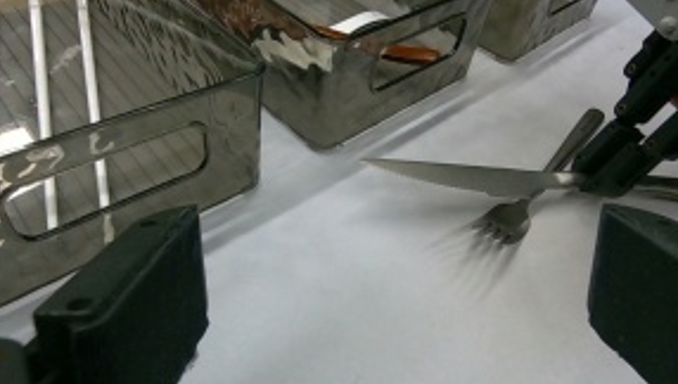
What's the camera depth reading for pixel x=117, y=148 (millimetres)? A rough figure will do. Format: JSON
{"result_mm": 207}
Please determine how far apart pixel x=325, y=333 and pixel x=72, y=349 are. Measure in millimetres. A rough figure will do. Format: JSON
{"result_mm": 178}
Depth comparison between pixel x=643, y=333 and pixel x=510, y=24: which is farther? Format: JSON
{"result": "pixel x=510, y=24"}
